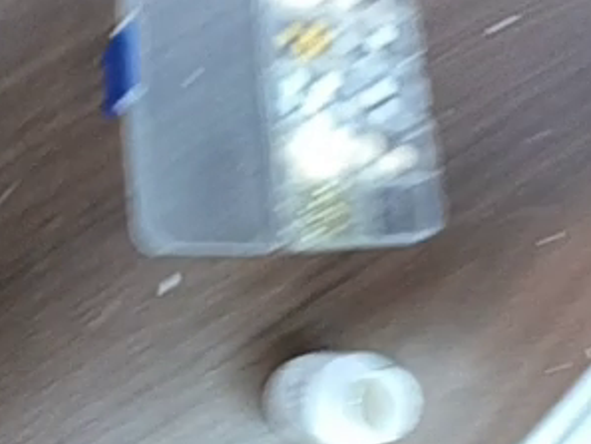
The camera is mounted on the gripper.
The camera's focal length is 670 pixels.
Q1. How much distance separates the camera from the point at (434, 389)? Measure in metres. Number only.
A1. 0.28

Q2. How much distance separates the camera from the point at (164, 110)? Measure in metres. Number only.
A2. 0.26

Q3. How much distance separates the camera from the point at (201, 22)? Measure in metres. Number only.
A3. 0.27

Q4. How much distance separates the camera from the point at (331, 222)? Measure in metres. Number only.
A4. 0.27

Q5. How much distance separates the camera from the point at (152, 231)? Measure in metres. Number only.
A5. 0.25

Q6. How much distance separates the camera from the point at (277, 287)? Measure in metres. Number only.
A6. 0.26

